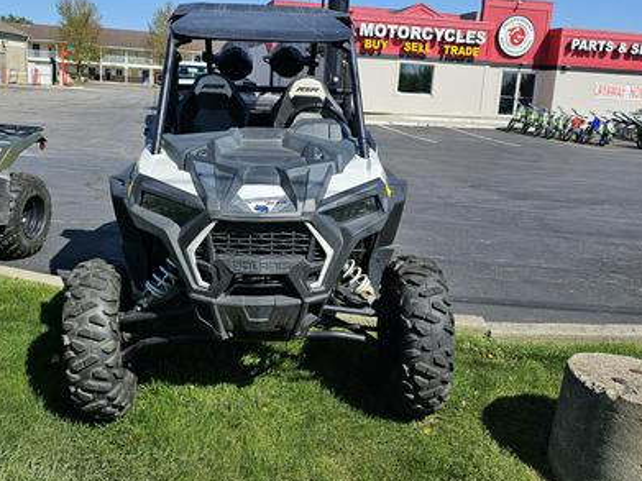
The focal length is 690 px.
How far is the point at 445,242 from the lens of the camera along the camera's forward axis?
8.34 metres

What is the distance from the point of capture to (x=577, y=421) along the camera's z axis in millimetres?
3349

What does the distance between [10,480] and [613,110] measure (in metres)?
34.7

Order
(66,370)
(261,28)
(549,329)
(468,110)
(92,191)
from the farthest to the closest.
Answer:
(468,110), (92,191), (549,329), (261,28), (66,370)

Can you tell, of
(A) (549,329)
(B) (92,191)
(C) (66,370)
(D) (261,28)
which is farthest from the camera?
(B) (92,191)

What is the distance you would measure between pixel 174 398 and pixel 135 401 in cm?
23

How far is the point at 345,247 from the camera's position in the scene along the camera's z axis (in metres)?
3.47

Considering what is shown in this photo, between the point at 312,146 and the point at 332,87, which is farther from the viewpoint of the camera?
the point at 332,87

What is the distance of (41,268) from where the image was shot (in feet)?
21.1

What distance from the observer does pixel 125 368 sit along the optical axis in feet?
12.3

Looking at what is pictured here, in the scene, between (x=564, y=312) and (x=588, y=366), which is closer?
(x=588, y=366)

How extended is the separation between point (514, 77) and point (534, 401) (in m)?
31.4

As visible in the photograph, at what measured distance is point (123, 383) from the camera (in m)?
3.60

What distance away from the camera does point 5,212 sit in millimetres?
6327

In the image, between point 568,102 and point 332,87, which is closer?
point 332,87

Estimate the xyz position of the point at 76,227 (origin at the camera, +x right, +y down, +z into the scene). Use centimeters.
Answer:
(-287, -15, 790)

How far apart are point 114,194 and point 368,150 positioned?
156 centimetres

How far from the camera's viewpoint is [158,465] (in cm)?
337

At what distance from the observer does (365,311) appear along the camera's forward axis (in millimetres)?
3936

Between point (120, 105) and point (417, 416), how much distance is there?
3152 cm

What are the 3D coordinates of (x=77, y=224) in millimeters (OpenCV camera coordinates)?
(-2902, -196, 8049)

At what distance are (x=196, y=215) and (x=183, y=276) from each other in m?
0.31

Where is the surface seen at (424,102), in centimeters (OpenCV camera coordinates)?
(475, -636, 3179)
